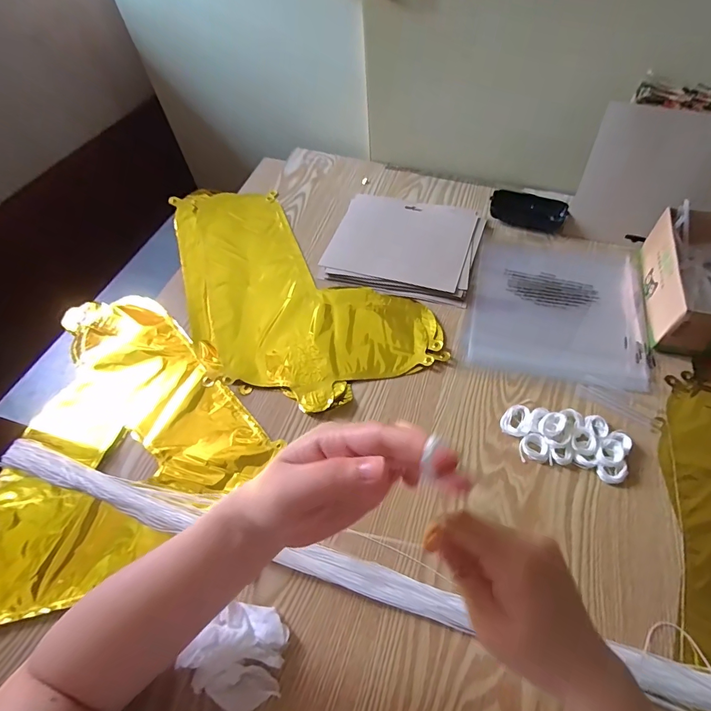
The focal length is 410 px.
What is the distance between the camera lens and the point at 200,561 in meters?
0.254

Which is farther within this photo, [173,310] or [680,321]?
[173,310]

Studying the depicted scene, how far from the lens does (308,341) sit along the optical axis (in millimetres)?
514

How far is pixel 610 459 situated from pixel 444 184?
51.3 centimetres

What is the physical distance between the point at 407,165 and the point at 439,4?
21.2 cm

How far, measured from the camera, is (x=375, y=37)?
602 mm

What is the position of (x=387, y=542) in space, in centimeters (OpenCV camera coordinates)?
(3.0, 17.5, 36.9)

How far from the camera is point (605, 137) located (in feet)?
1.768

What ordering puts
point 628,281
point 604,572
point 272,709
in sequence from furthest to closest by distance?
point 628,281 > point 604,572 > point 272,709

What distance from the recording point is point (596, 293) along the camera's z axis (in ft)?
1.740

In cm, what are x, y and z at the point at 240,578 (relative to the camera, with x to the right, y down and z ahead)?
(-7.6, 14.9, 26.9)

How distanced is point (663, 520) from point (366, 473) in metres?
0.347

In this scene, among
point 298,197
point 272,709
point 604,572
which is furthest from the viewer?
point 298,197

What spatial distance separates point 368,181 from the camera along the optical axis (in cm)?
71.2

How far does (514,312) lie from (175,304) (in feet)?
1.468

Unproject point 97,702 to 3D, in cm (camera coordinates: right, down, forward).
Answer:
(-17.3, 23.3, 27.1)

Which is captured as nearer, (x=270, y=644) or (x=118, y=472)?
(x=270, y=644)

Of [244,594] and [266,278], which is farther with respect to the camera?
[266,278]

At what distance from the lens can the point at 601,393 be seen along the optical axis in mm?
442

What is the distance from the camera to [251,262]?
615 mm

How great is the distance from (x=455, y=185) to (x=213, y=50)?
697mm

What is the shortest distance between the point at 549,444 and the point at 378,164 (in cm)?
56.1

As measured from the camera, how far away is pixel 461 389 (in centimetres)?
46.0
